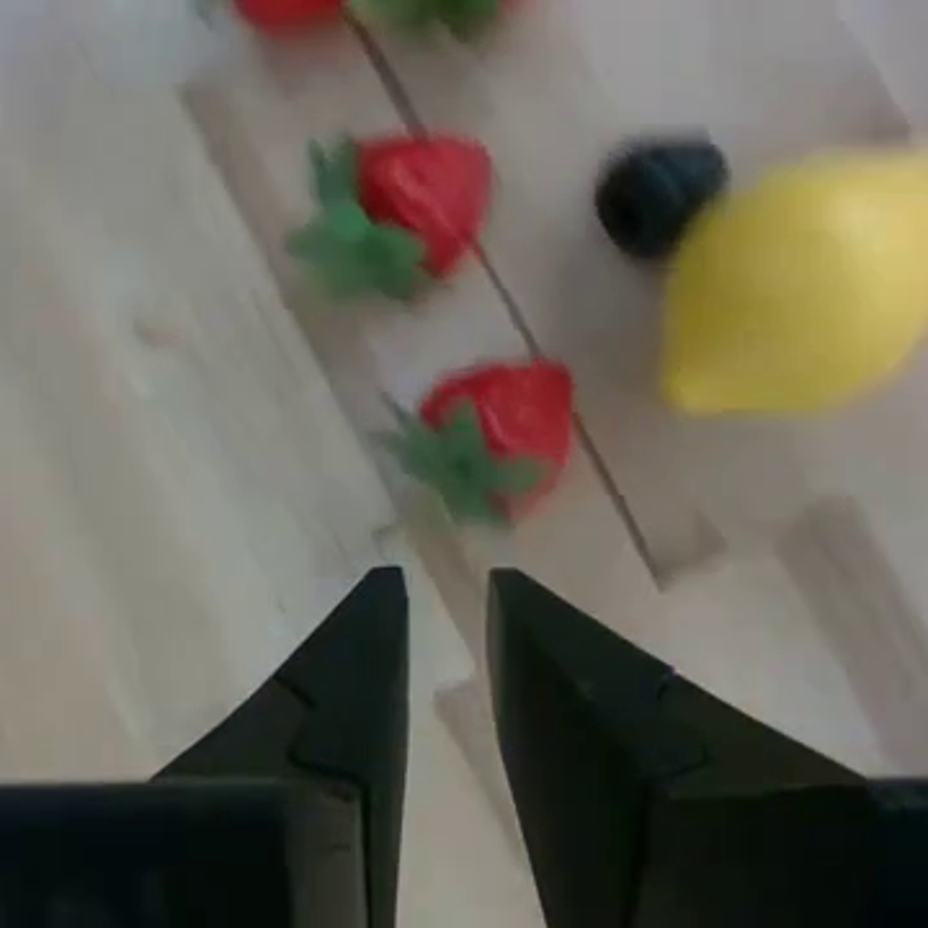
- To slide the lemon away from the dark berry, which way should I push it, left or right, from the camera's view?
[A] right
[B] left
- [A]
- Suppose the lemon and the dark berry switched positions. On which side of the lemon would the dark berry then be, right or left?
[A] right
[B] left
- [A]
